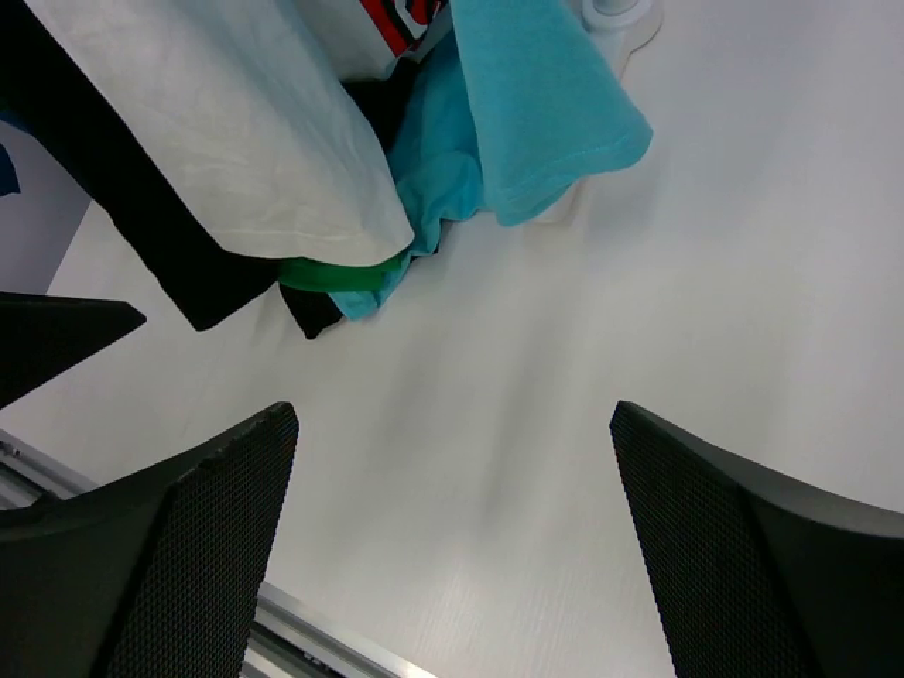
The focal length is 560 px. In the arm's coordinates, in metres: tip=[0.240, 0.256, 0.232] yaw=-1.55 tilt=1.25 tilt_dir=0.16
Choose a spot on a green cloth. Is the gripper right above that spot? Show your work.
Green cloth: at (300, 274)
Spot straight below the gripper: (595, 490)
Error right in the picture ≈ -0.204 m
Error up in the picture ≈ 0.170 m
Picture right, in the arm's axes = (cos(yaw), sin(yaw)) = (cos(-1.55), sin(-1.55)) = (0.021, -1.000)
Picture up, in the arm's axes = (-sin(yaw), cos(yaw)) = (1.000, 0.021)
Move = error right × picture right + error up × picture up = -0.204 × (0.021, -1.000) + 0.170 × (1.000, 0.021) = (0.166, 0.208) m
Goal = tip + move = (0.240, 0.256) + (0.166, 0.208) = (0.406, 0.464) m
Distance to move = √(0.166² + 0.208²) = 0.266 m
Lined up (within 0.02 m)? 0.266 ≥ 0.02, so no
